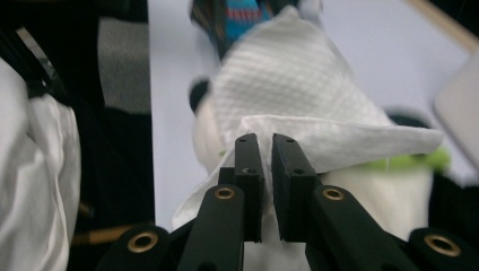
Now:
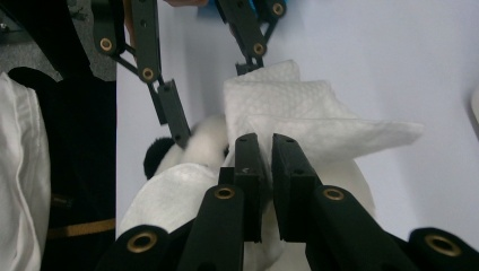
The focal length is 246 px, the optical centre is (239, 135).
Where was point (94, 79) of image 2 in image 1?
[117, 109]
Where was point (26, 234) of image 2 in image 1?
[58, 232]
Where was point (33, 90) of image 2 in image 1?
[72, 110]
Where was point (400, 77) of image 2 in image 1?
[377, 91]
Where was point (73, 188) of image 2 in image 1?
[97, 198]
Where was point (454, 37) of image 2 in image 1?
[412, 65]
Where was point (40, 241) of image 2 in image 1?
[68, 240]
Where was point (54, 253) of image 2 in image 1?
[76, 260]
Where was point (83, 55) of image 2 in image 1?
[101, 96]
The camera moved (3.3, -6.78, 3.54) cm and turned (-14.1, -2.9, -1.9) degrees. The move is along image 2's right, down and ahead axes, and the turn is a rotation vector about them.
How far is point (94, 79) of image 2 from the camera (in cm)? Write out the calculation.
Match in image 1: (117, 109)
Lens distortion: small
Without the rotation = (117, 109) rotated by (14.1, 2.9, 1.9) degrees = (127, 42)
Parallax in y = 42 - 79 = -37 px
Pixels from centre = 42 - 135 = -93 px
Depth = (focal length * move down - pixels from centre * move ahead) / parallax = (246 * (-6.78) - (-93) * 3.54) / (-37) = (-1667.88 - (-329.22)) / (-37) = -1338.66 / (-37) = 36.2 cm
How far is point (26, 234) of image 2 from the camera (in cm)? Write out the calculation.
Match in image 1: (58, 232)
Lens distortion: small
Without the rotation = (58, 232) rotated by (14.1, 2.9, 1.9) degrees = (84, 160)
Parallax in y = 160 - 234 = -74 px
Pixels from centre = 160 - 135 = 25 px
Depth = (focal length * move down - pixels from centre * move ahead) / parallax = (246 * (-6.78) - 25 * 3.54) / (-74) = (-1667.88 - 88.5) / (-74) = -1756.38 / (-74) = 23.7 cm
